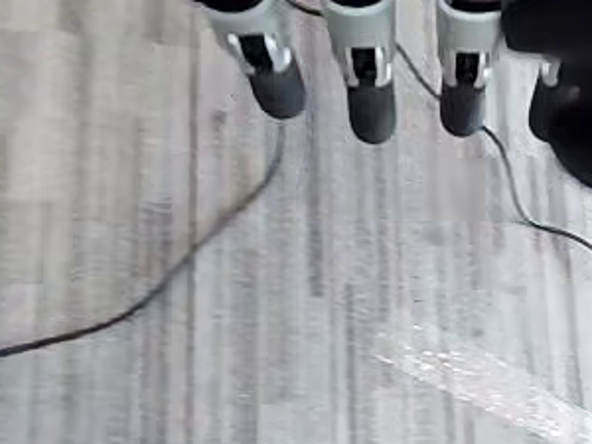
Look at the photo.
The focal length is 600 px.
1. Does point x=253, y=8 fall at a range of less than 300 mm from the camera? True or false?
true
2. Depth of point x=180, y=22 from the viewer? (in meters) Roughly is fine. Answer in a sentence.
Point x=180, y=22 lies at roughly 0.66 m from the camera.
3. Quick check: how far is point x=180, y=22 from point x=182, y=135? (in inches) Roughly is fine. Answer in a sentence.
Going straight from point x=180, y=22 to point x=182, y=135 covers 5 in.
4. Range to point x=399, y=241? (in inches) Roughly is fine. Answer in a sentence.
Looking through the camera, point x=399, y=241 is about 25 in away.
